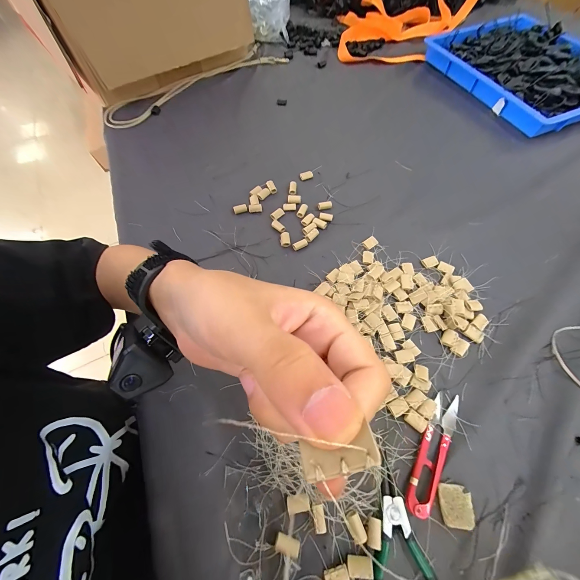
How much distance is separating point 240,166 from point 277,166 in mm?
67

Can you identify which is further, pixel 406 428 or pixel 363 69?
pixel 363 69

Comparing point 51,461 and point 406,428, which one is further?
point 406,428

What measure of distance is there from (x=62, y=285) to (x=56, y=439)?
0.146 m

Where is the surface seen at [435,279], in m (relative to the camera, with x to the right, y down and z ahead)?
(0.196, -0.014, 0.337)

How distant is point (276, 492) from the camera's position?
0.236 metres

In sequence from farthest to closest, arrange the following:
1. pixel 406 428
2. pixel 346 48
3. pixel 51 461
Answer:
pixel 346 48
pixel 406 428
pixel 51 461

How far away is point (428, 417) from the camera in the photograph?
0.847 feet

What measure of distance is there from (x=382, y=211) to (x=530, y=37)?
56.4cm

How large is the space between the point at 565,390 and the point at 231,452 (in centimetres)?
36.6

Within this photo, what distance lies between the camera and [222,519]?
0.740 feet

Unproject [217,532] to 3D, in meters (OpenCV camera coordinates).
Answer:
(-0.064, 0.215, 0.222)

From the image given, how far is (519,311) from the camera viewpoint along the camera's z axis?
0.315m

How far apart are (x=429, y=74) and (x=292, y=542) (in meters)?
0.862

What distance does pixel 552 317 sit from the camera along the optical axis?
30.9 centimetres

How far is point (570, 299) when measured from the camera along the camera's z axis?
0.317 m

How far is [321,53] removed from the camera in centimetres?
64.3

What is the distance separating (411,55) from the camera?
0.608 meters

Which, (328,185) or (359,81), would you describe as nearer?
(328,185)

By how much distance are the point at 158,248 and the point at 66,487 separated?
217 mm

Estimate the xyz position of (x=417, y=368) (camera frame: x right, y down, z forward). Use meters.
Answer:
(0.144, 0.088, 0.283)

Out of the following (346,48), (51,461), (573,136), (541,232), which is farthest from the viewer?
(346,48)

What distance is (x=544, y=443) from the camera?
251 mm
